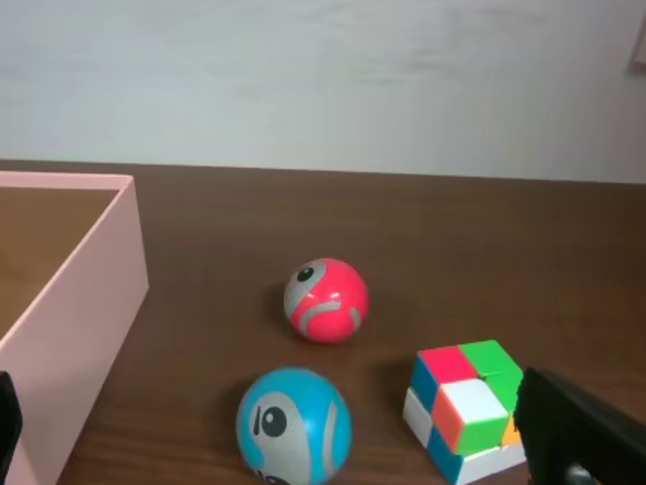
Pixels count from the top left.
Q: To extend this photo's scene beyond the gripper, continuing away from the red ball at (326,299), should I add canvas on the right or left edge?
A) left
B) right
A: A
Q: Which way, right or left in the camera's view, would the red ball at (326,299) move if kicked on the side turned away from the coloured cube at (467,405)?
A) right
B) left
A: A
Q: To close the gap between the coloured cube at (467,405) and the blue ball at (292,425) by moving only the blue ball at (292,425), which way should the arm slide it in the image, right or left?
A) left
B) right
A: B
